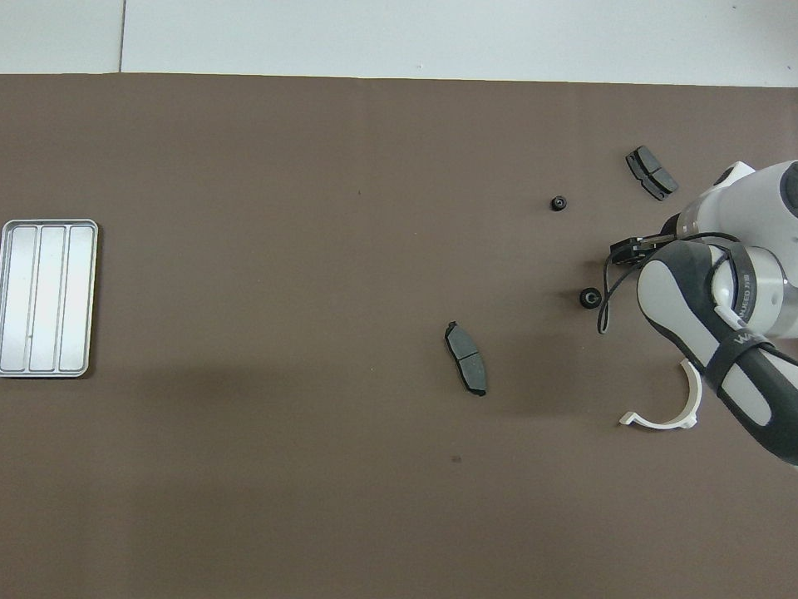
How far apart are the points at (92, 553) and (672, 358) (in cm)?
90.3
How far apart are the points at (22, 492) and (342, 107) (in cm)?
75.5
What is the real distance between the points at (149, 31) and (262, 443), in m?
0.693
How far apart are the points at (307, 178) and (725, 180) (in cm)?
56.8
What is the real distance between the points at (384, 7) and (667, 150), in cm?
51.9
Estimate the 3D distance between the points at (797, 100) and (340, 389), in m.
0.879
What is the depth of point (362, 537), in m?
0.832
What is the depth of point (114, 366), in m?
0.855
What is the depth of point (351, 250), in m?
0.890
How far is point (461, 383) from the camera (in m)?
0.862
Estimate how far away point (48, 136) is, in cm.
91.6
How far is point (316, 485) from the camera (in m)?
0.848
